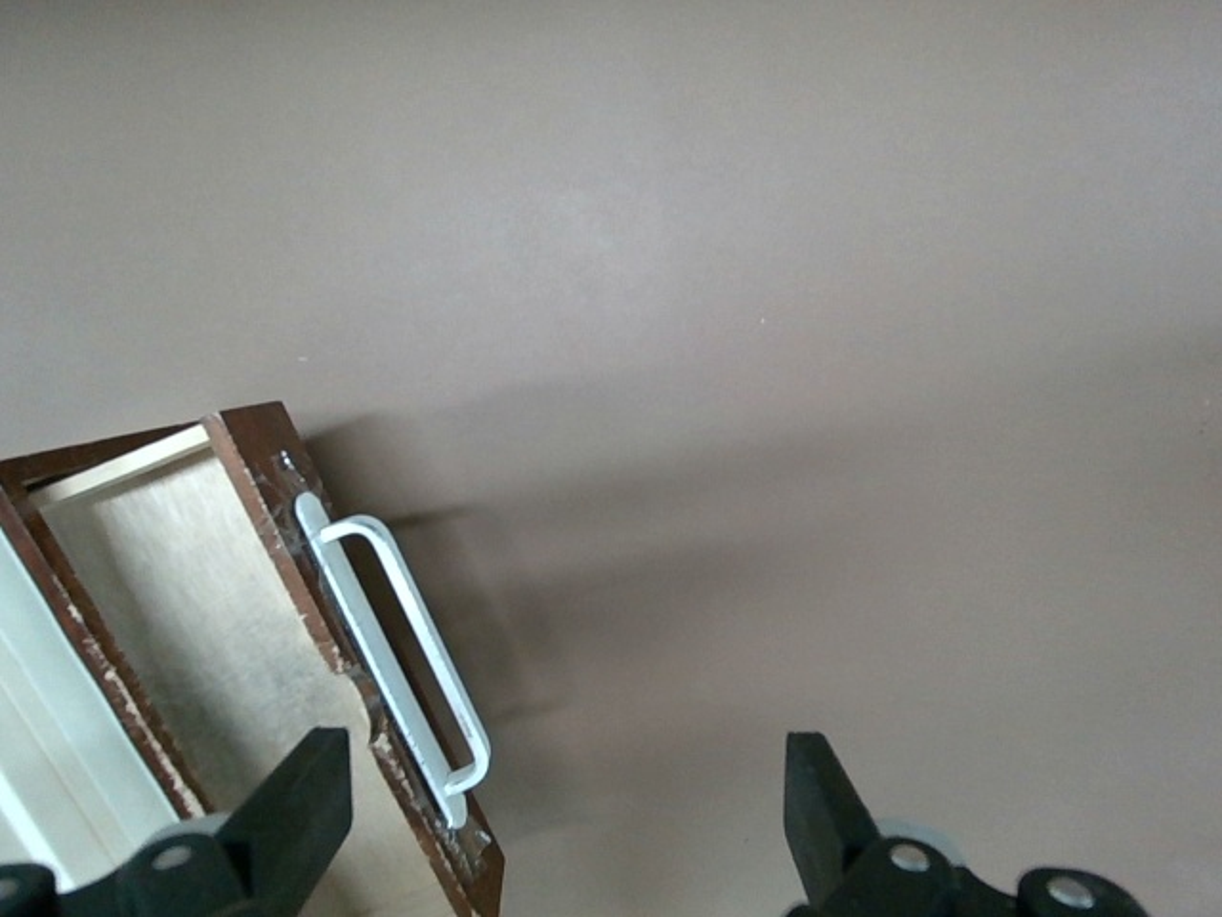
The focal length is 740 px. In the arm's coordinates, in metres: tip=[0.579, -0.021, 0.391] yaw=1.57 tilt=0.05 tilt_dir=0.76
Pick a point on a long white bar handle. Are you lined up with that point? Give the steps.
Long white bar handle: pixel (325, 533)
Spot straight below the gripper: (580, 433)
Gap right in the picture ≈ -0.136 m
Gap up in the picture ≈ -0.028 m
Picture right, in the arm's axes = (cos(yaw), sin(yaw)) = (cos(1.57), sin(1.57)) = (0.001, 1.000)
Picture up, in the arm's axes = (-sin(yaw), cos(yaw)) = (-1.000, 0.001)
Move = gap right * picture right + gap up * picture up = -0.136 * (0.001, 1.000) + (-0.028) * (-1.000, 0.001) = (0.028, -0.136) m
Target = tip + move = (0.579, -0.021) + (0.028, -0.136) = (0.607, -0.157) m
Length of the move = sqrt(0.028^2 + (-0.136)^2) = 0.139 m
Lined up (within 0.02 m)? 0.139 >= 0.02, so no
